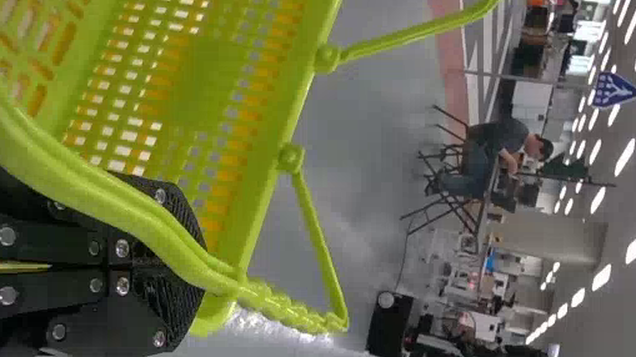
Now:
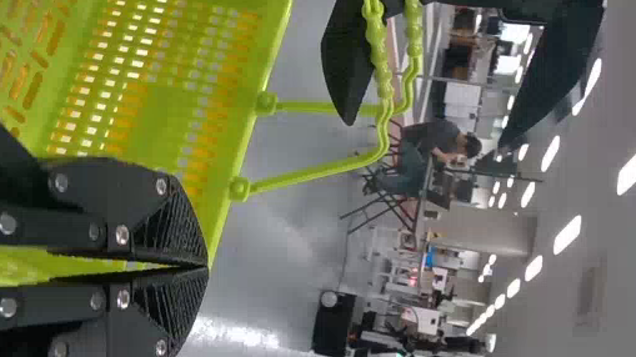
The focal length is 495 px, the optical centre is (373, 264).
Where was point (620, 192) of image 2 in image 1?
out of view
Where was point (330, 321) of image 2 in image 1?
[386, 322]
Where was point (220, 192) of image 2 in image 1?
[267, 165]
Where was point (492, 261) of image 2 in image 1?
[556, 268]
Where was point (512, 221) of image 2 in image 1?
[580, 228]
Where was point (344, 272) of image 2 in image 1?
[402, 274]
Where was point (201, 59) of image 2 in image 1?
[253, 7]
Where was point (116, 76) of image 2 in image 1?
[157, 28]
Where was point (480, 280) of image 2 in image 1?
[542, 287]
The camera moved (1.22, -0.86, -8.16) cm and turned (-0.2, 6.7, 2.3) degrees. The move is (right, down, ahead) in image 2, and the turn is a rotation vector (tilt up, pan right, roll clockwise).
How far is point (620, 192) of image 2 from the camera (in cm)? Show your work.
In image 1: out of view, so can't triangulate
Estimated depth: about 507.5 cm
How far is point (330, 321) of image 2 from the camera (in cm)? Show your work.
In image 1: (386, 322)
Lens distortion: small
With the camera's turn undone = (386, 322) rotated by (0.2, -6.7, -2.3) degrees = (330, 321)
Shift in x = 330 - 330 = 0 px, too small to triangulate
Estimated depth: about 439.7 cm
